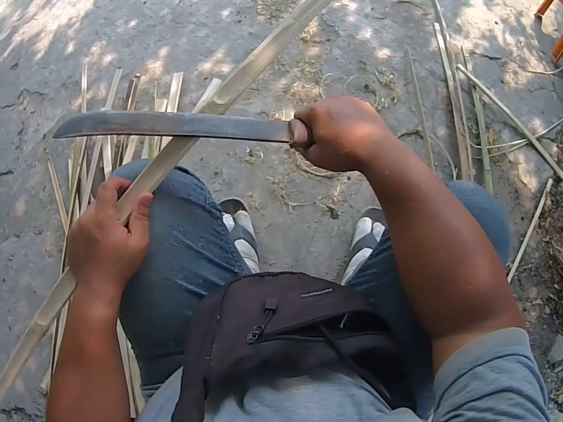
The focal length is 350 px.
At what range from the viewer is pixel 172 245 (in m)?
0.390

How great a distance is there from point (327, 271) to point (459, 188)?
432 millimetres

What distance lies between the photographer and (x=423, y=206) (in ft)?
1.039

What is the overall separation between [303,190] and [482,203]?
485 millimetres

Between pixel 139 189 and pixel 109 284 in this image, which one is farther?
pixel 139 189

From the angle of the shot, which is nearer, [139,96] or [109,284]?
[109,284]

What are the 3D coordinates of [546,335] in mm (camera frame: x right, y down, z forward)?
(752, 344, 711)

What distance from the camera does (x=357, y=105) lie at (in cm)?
38.3

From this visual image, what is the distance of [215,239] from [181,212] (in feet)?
0.183

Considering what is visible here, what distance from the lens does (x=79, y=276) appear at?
330 millimetres

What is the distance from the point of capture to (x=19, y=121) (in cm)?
84.6

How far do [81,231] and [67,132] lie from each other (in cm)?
11.5

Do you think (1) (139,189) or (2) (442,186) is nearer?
(2) (442,186)

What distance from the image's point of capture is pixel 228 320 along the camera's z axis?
314mm

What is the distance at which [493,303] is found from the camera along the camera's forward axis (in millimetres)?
278

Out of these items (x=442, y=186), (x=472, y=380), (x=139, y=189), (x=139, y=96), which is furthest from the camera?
(x=139, y=96)

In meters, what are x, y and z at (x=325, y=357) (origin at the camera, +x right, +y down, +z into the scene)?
(0.042, 0.135, 0.300)

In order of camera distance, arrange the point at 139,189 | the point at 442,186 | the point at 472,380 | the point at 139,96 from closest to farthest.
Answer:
1. the point at 472,380
2. the point at 442,186
3. the point at 139,189
4. the point at 139,96

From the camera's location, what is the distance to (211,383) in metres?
0.245

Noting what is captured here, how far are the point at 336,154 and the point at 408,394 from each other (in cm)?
29.2

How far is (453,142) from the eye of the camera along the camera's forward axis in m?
0.825

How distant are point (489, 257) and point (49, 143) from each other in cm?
105.4

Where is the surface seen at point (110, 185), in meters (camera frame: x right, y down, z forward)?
(-0.185, -0.028, 0.343)
